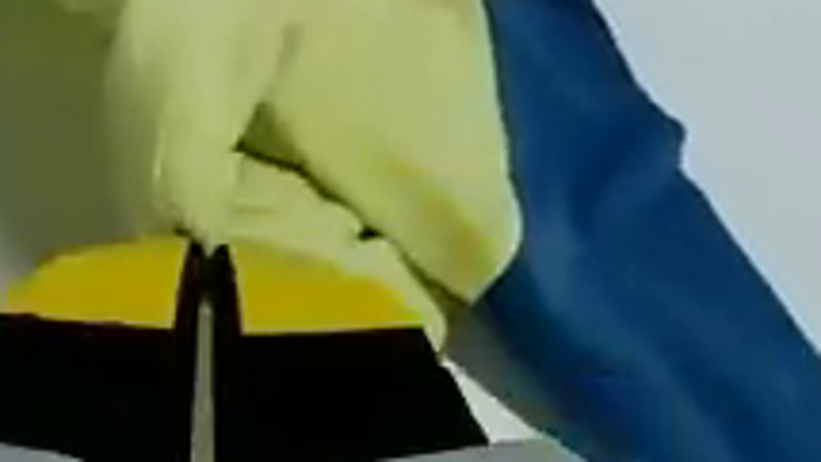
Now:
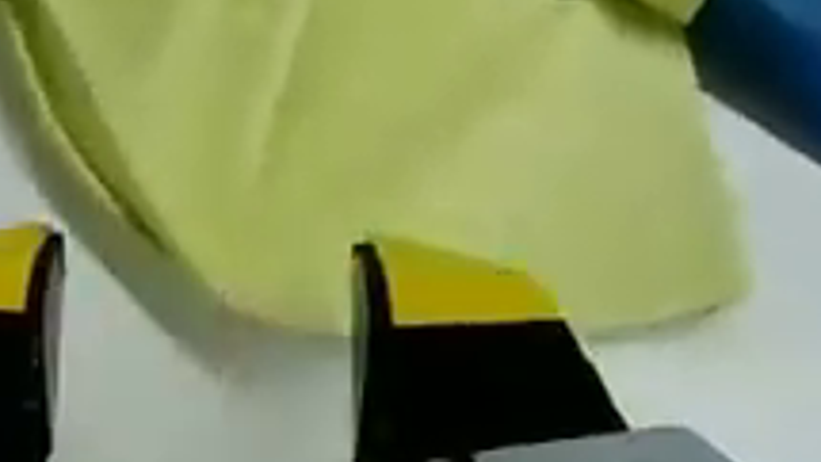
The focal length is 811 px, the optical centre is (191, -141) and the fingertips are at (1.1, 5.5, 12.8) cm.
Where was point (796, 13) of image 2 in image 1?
[575, 317]
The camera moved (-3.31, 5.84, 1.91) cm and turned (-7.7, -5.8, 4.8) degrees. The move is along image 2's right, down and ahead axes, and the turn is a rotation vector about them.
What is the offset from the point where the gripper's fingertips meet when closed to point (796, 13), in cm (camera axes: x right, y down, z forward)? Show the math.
Match in image 1: (575, 317)
Lens distortion: too large to triangulate
Estimated depth: about 15.8 cm
Right of the camera: about 15.0 cm
Down from the camera: about 3.8 cm
From the fingertips = (right, down, depth) - fingertips = (15.0, 3.8, 15.8) - (1.1, 5.5, 12.8) = (13.9, -1.7, 3.0) cm
Between the fingers? no
